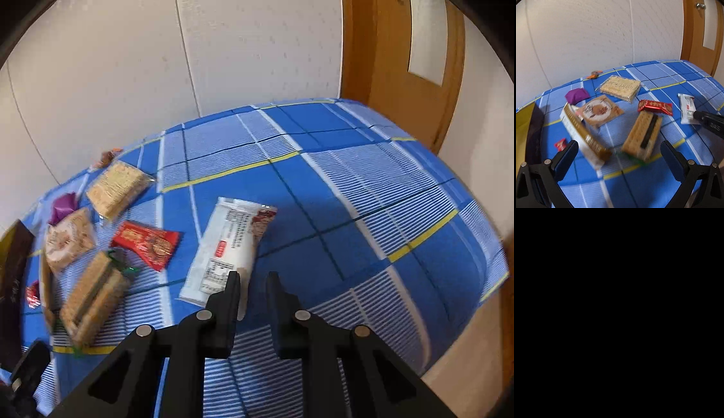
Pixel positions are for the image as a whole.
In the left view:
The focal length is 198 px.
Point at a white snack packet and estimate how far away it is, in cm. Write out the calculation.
Location: (231, 244)
Edges: (198, 247), (254, 263)
Span in the image = √((254 - 198)² + (263 - 247)²) = 58 px
Actual span ≈ 4.4 cm
Depth = focal length · actual span / span in the image = 198 · 4.4 / 58 = 15.0 cm
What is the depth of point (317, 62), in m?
0.33
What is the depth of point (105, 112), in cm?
25.9
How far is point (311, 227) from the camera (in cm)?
16.1
